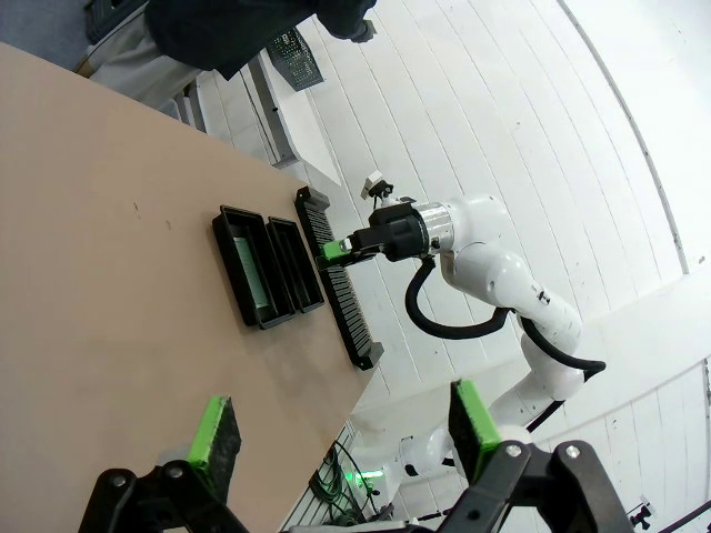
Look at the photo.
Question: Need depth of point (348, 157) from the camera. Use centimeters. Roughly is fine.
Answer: Approx. 220 centimeters

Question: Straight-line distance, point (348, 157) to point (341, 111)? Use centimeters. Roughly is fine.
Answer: Approx. 29 centimeters

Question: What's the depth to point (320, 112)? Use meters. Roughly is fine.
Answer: Approx. 2.24 meters

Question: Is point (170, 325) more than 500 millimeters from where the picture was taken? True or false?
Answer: False

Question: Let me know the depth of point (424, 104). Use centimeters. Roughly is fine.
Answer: Approx. 211 centimeters

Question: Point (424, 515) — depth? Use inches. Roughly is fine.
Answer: Approx. 81 inches

